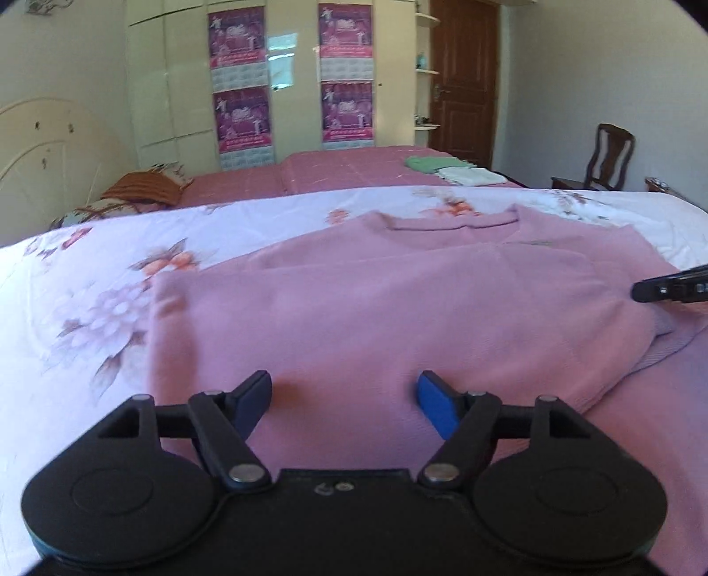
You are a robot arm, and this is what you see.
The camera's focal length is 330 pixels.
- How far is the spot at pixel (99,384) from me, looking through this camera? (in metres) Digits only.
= 0.15
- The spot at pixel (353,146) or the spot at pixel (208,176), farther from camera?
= spot at pixel (353,146)
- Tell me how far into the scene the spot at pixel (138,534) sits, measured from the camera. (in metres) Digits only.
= 0.04
